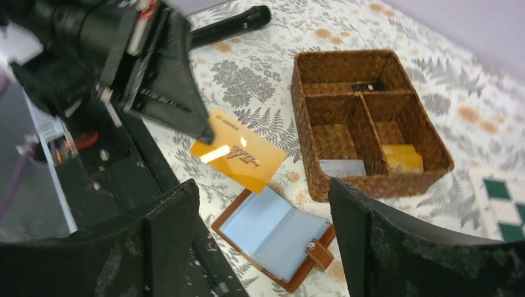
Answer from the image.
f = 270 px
1. Suppose the photo fades out column by column, beginning on the right. Is the basket at pixel (350, 122) gone before the middle of the picture?
yes
2. Hooking the basket at pixel (350, 122) and towing it leftward across the picture would take it which way, away from the centre or toward the centre?
toward the centre
